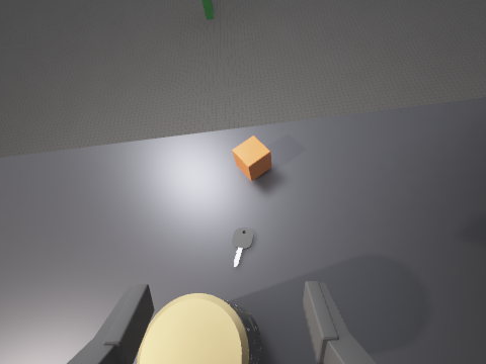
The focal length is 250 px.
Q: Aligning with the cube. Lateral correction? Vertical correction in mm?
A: right by 17 millimeters / up by 8 millimeters
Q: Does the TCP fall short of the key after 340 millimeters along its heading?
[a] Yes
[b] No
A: b
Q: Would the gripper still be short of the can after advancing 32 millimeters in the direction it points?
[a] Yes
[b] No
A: b
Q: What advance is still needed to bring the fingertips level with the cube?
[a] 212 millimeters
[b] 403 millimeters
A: a
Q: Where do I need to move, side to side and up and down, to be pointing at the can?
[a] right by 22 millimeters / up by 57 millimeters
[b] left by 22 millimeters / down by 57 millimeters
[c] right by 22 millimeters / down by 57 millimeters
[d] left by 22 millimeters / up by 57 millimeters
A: b
